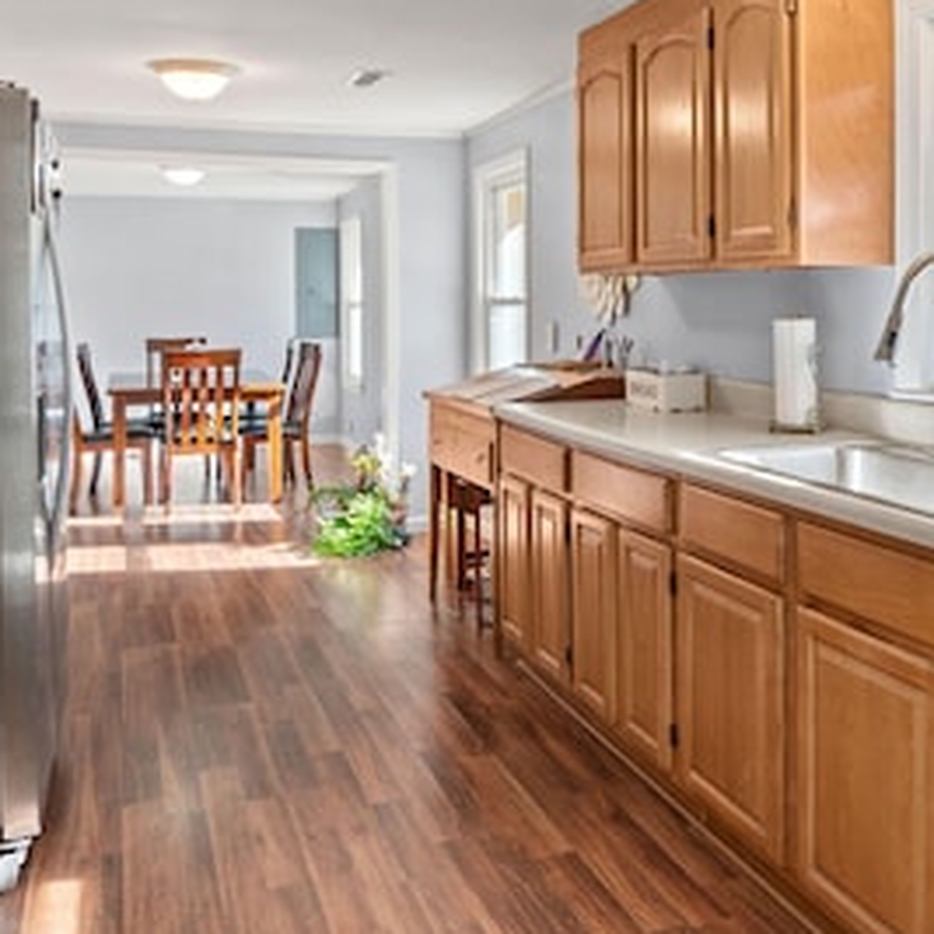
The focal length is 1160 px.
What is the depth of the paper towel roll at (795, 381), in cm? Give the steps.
Endpoints: (795, 317), (797, 432)
Actual size ≈ 30.1 cm
Size in the image = √((797 − 795)² + (432 − 317)²) = 115 px
Depth = focal length × actual size ÷ size in the image = 1160 × 30.1 ÷ 115 = 303.6 cm
